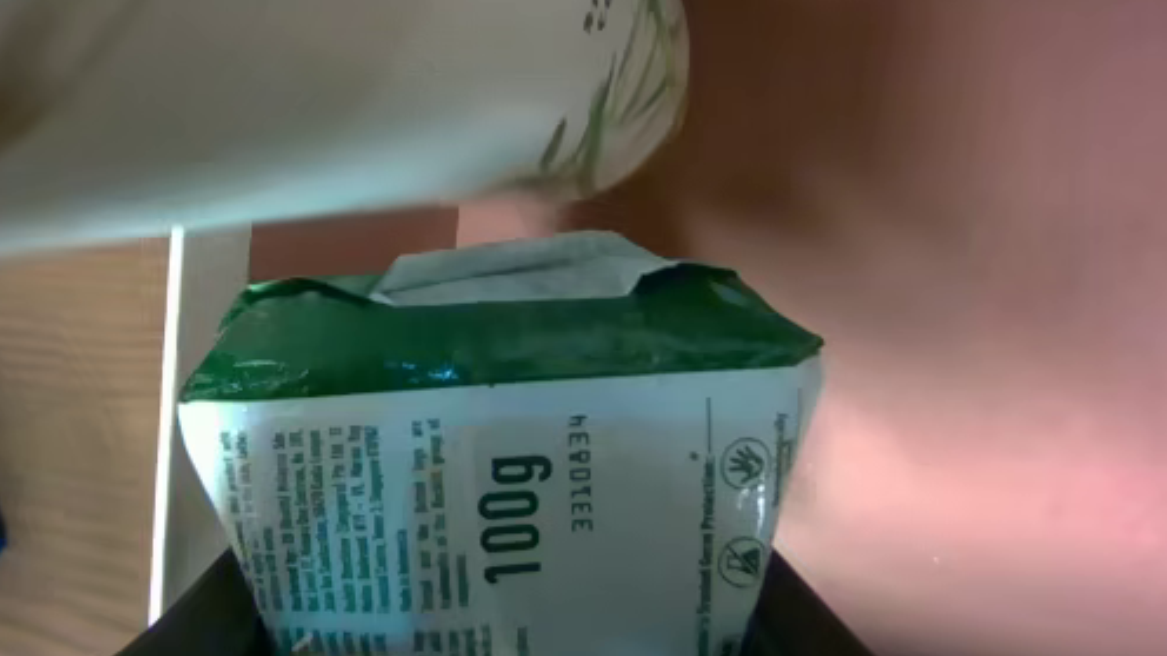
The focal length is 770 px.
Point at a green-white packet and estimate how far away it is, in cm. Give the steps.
Position in the image: (492, 424)
Endpoints: (198, 470), (787, 470)
Size in pixels = 787 - 198 = 589 px
Actual size ≈ 5.0 cm
Depth = focal length · actual size / size in pixels = 770 · 5.0 / 589 = 6.5 cm
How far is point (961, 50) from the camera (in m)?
0.142
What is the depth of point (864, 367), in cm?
15.1
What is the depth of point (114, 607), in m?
0.210
